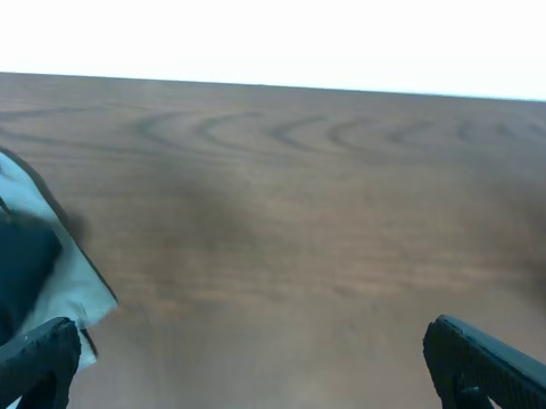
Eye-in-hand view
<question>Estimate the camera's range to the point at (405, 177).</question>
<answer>570 millimetres</answer>
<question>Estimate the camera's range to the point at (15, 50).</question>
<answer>483 millimetres</answer>
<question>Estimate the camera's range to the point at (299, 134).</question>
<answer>568 millimetres</answer>
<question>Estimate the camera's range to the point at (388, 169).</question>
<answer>570 millimetres</answer>
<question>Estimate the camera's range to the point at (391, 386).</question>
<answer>413 millimetres</answer>
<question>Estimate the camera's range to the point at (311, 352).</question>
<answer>412 millimetres</answer>
